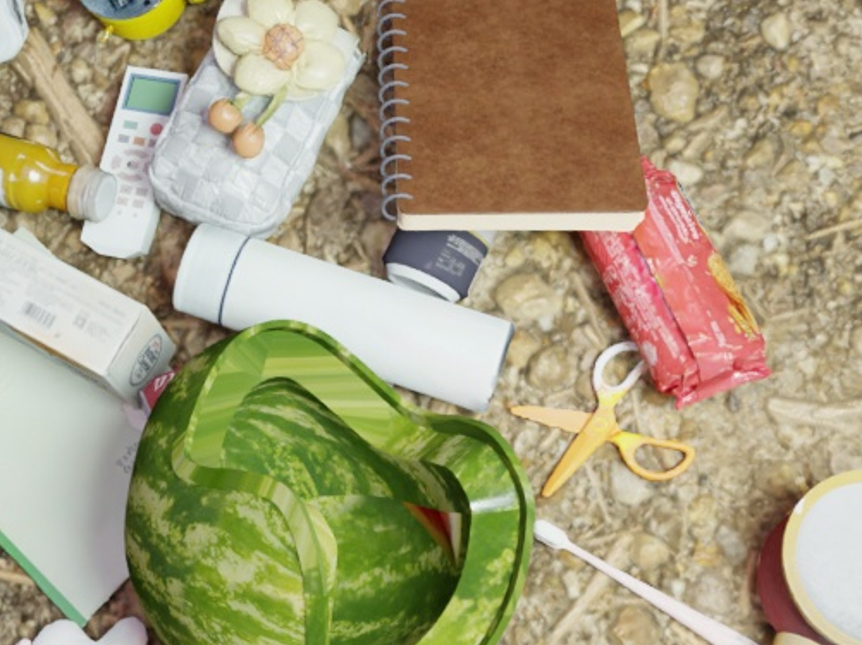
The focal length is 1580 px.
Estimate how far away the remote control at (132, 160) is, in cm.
117.7
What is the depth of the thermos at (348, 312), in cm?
108.6
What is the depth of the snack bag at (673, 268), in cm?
104.9
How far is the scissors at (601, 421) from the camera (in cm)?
107.3
